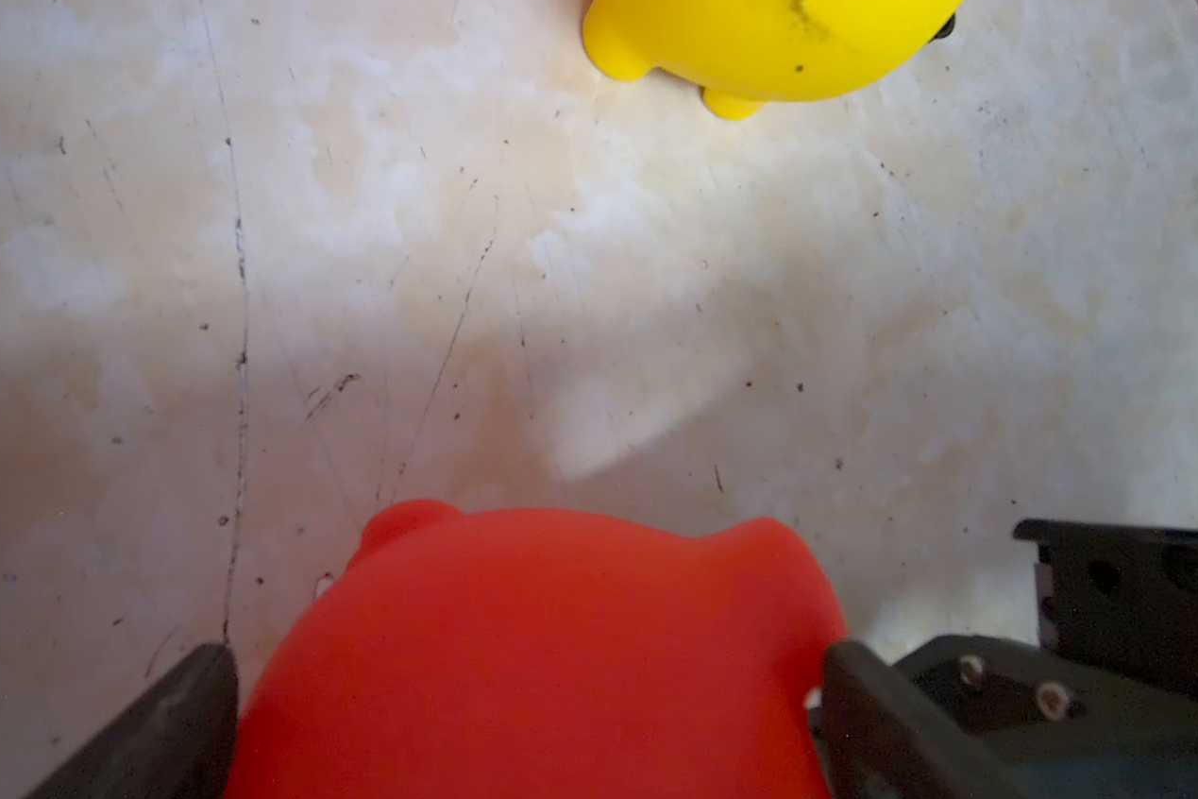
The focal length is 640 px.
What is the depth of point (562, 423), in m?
0.187
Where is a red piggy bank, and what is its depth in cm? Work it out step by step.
Position in the image: (561, 661)
Endpoints: (252, 696), (804, 696)
Apparent size = 804 - 252 = 552 px
Physical size ≈ 7.8 cm
Depth = focal length · physical size / apparent size = 640 · 7.8 / 552 = 9.0 cm
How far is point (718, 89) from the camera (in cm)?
20.7
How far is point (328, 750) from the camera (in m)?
0.081
